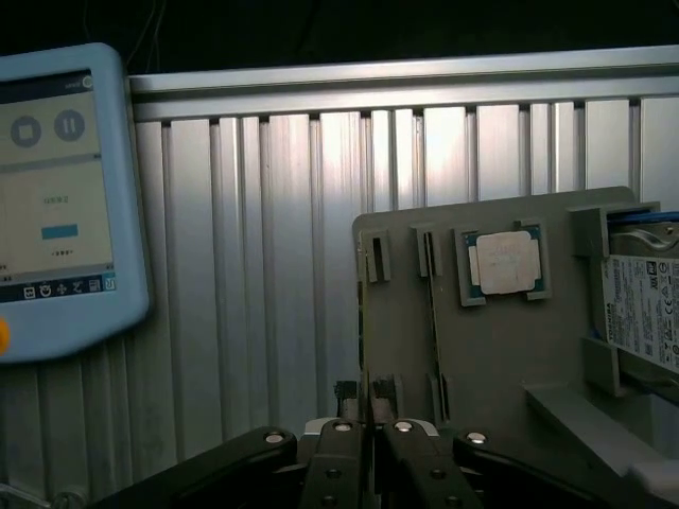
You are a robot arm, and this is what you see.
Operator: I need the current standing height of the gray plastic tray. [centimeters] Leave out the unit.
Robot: 3.0
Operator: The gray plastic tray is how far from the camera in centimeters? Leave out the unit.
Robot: 31.0
